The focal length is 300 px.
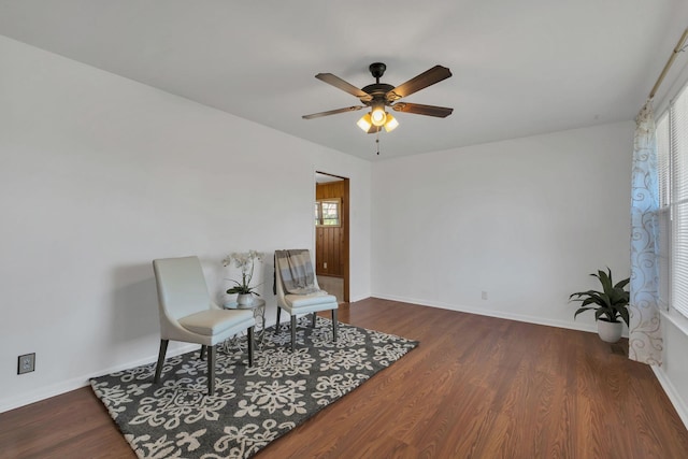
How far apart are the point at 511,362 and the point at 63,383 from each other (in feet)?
12.2

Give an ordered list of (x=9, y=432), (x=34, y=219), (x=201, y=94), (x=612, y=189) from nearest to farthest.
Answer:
(x=9, y=432), (x=34, y=219), (x=201, y=94), (x=612, y=189)

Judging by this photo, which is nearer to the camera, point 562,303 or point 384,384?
point 384,384

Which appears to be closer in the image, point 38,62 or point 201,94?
point 38,62

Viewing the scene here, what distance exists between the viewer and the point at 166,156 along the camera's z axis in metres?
2.91

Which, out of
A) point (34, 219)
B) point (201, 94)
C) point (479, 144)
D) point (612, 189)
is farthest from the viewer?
point (479, 144)

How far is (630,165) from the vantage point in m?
3.48

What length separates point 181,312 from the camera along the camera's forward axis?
8.32ft

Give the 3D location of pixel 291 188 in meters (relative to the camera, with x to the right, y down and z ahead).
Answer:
(-0.71, -0.56, 4.17)

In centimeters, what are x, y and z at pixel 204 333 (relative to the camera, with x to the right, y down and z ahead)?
(-103, 77, 225)

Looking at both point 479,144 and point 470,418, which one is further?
point 479,144

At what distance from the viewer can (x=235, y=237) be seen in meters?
3.50

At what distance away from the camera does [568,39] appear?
201cm

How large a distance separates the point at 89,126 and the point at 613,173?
17.5ft

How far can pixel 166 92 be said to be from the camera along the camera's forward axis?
289 centimetres

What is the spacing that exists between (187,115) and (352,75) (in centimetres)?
173

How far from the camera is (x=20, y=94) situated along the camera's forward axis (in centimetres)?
216

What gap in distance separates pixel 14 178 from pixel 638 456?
14.0ft

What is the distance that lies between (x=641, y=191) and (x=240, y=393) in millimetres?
3721

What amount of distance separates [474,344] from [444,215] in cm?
211

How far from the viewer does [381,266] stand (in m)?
5.48

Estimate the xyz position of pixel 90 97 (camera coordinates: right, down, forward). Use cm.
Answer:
(-205, -107, 246)

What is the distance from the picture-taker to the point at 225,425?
1.89 m
